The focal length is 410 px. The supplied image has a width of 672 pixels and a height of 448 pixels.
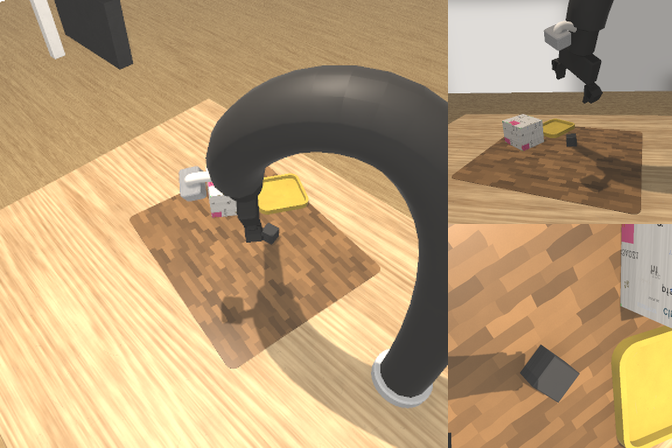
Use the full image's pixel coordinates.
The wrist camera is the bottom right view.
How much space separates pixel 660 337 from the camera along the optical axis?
1.183 feet

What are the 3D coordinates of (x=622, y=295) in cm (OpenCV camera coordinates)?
(5.2, -3.4, 34.1)

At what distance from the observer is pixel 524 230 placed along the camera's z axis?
0.954 ft

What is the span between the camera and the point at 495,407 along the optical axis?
0.33 metres

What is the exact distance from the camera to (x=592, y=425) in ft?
1.23

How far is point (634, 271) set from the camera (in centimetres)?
31.9

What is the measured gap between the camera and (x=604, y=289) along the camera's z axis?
33.6 centimetres

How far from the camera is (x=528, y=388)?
0.33 metres

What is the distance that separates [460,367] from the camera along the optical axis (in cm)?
30.2

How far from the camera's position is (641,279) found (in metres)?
0.31
